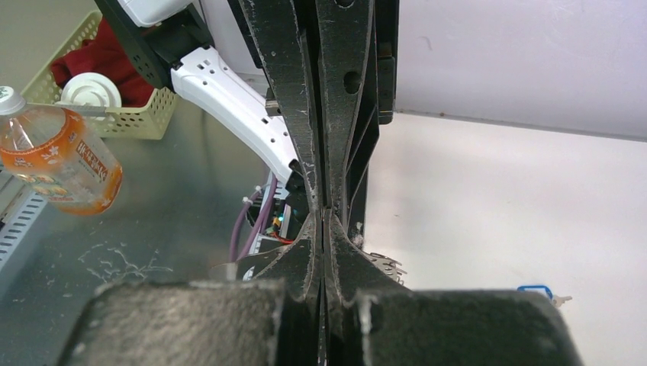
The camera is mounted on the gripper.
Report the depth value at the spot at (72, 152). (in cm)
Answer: 41.4 centimeters
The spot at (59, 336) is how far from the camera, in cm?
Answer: 40.7 centimeters
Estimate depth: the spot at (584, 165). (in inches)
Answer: 23.4 inches
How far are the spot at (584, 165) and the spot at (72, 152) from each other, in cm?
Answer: 81.4 centimeters
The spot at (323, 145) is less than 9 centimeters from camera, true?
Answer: no
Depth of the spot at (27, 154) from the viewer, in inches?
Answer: 15.0 inches
